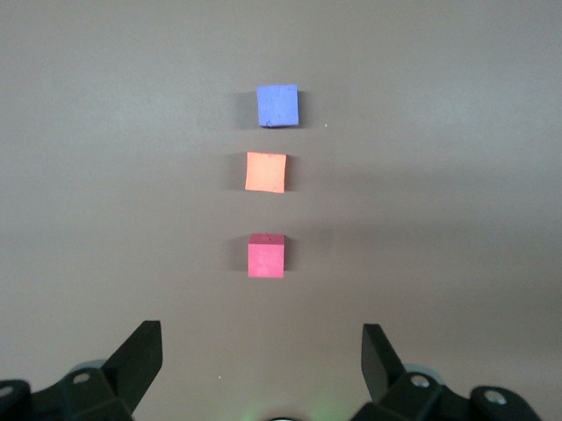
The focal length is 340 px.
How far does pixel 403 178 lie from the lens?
23.84 inches

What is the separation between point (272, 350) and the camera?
67.6cm

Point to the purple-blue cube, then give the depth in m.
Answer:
(277, 105), 0.520 m

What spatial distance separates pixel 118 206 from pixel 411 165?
0.527m

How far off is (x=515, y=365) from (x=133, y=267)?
0.787 m

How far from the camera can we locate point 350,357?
26.85 inches

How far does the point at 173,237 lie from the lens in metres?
0.623

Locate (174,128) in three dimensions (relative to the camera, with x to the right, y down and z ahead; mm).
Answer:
(-187, -147, 581)

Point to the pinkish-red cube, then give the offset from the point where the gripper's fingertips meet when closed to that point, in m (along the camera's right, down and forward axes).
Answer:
[266, 257], offset (-0.019, 0.010, 0.409)

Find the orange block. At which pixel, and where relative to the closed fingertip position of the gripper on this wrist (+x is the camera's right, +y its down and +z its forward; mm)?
[266,171], offset (-17, -130, 376)

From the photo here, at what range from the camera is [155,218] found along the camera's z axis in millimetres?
615

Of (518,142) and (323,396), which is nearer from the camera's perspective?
(518,142)

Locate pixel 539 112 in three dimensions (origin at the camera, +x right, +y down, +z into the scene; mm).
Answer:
(443, -176, 583)

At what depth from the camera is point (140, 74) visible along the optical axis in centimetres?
56.1

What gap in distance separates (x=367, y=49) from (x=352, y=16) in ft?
0.187

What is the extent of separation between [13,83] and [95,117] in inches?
5.46

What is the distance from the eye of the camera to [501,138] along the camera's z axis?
0.592 metres

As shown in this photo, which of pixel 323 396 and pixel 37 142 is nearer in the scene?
pixel 37 142

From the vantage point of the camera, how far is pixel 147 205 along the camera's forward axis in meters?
0.610

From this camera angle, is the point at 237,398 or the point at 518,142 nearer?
the point at 518,142
